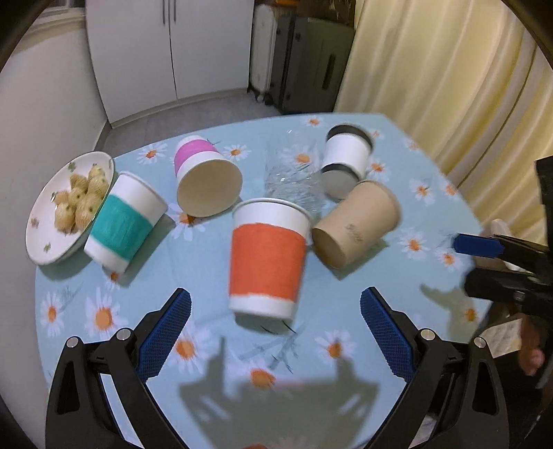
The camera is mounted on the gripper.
So how long's the orange-banded cup at (271, 229)?
=> 0.094 m
For a two-finger grasp, how wide is the orange-banded cup at (271, 229)?
=> 0.061 m
which of the pink cup at (208, 180) and the teal-banded cup at (133, 208) does the camera see from farther away
=> the pink cup
The orange-banded cup at (271, 229) is how far from the camera?
=> 0.169 m
